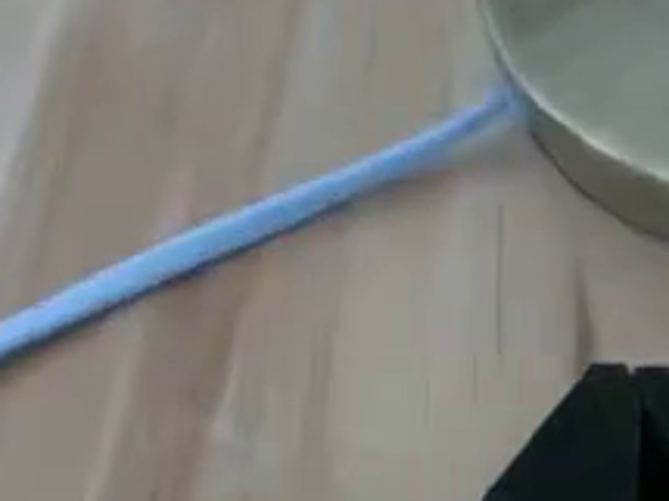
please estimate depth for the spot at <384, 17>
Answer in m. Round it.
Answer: 0.16 m
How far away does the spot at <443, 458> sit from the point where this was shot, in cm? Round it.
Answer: 12 cm
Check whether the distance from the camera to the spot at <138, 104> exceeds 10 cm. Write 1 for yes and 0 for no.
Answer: 1
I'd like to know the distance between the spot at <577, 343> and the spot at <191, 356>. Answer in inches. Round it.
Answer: 2 in
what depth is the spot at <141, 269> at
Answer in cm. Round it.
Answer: 15 cm
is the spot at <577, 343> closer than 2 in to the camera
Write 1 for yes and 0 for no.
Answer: 0
